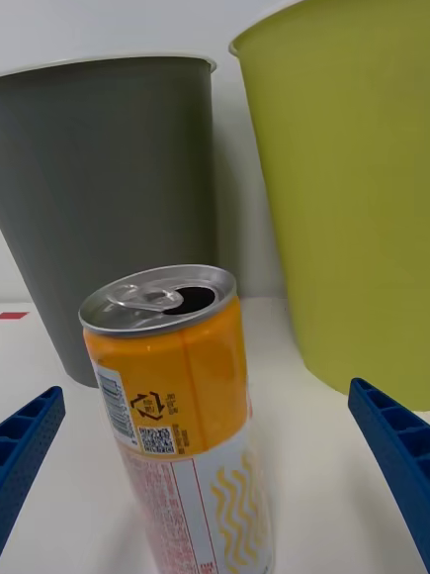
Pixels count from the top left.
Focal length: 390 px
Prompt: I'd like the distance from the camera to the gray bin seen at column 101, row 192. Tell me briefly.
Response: Roughly 23.8 cm.

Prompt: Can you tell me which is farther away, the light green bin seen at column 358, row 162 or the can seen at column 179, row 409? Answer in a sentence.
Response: I think the light green bin.

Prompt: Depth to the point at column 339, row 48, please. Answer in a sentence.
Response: It's 16.6 cm away.

